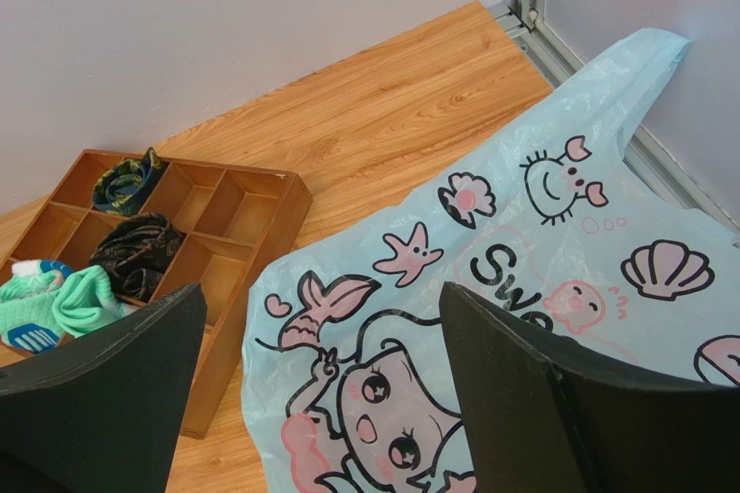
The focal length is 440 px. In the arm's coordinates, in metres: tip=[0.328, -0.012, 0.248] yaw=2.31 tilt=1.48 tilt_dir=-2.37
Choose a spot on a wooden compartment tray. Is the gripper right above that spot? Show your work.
Wooden compartment tray: pixel (235, 206)
Spot straight below the gripper: (425, 428)
Offset right in the picture ≈ -0.181 m
Offset up in the picture ≈ 0.246 m
Picture right, in the arm's axes = (cos(yaw), sin(yaw)) = (cos(2.31), sin(2.31)) = (-0.674, 0.739)
Picture up, in the arm's axes = (-sin(yaw), cos(yaw)) = (-0.739, -0.674)
Move = offset right × picture right + offset up × picture up = -0.181 × (-0.674, 0.739) + 0.246 × (-0.739, -0.674) = (-0.060, -0.300) m
New position = tip + move = (0.328, -0.012) + (-0.060, -0.300) = (0.268, -0.312) m
Distance to move = √((-0.060)² + (-0.300)²) = 0.306 m
Lined up (within 0.02 m)? 0.306 ≥ 0.02, so no
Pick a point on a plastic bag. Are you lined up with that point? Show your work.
Plastic bag: pixel (536, 224)
Spot straight below the gripper: (425, 428)
Offset right in the picture ≈ 0.111 m
Offset up in the picture ≈ 0.142 m
Picture right, in the arm's axes = (cos(yaw), sin(yaw)) = (cos(2.31), sin(2.31)) = (-0.674, 0.739)
Picture up, in the arm's axes = (-sin(yaw), cos(yaw)) = (-0.739, -0.674)
Move = offset right × picture right + offset up × picture up = 0.111 × (-0.674, 0.739) + 0.142 × (-0.739, -0.674) = (-0.180, -0.014) m
New position = tip + move = (0.328, -0.012) + (-0.180, -0.014) = (0.148, -0.026) m
Distance to move = √((-0.180)² + (-0.014)²) = 0.181 m
Lined up (within 0.02 m)? 0.181 ≥ 0.02, so no
